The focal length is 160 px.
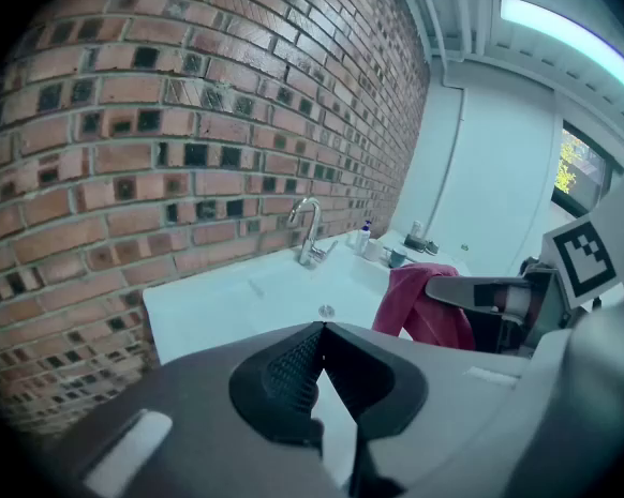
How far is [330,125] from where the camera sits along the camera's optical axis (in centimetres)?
46.6

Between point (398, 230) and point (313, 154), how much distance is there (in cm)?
141.0

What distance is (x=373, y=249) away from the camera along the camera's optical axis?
74.5 centimetres

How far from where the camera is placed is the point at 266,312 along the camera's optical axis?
0.393 metres

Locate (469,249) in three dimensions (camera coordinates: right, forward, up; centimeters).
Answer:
(144.1, 111.8, -0.2)

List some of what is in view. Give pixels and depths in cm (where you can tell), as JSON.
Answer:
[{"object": "cloth", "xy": [425, 306], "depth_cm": 14.1}, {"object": "faucet", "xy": [308, 230]}]

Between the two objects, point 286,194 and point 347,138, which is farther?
point 347,138

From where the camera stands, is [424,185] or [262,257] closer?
[262,257]

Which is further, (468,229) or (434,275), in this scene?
(468,229)

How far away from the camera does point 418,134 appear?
1.192 meters

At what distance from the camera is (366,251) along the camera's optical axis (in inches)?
30.36

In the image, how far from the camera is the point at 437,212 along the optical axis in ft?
4.136

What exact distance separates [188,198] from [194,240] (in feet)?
0.326

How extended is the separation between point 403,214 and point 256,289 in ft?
5.205

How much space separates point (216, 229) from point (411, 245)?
1311 mm

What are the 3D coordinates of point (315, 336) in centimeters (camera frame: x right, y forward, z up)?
(0.2, 9.5, -5.5)

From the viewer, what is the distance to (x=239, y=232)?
42.4 centimetres

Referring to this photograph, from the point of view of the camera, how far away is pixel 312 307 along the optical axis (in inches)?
18.15
